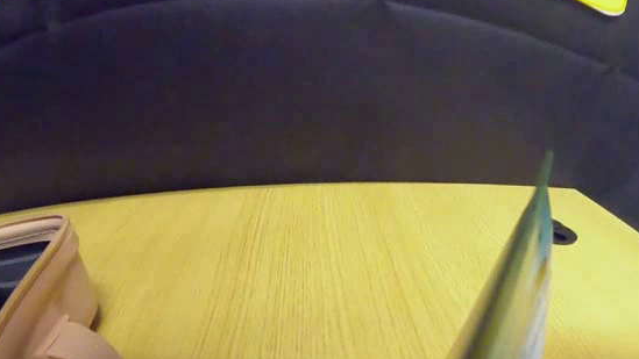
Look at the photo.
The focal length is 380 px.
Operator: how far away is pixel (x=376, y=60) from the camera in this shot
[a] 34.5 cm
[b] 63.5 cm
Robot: a
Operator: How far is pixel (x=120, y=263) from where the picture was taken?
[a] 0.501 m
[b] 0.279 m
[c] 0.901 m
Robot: b
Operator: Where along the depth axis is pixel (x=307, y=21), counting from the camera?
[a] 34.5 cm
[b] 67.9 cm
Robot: a
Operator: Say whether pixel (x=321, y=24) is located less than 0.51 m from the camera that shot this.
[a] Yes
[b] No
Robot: a
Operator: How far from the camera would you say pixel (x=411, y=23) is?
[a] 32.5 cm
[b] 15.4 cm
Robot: a
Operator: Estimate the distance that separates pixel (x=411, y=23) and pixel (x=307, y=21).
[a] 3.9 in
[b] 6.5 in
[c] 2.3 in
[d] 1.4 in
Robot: a
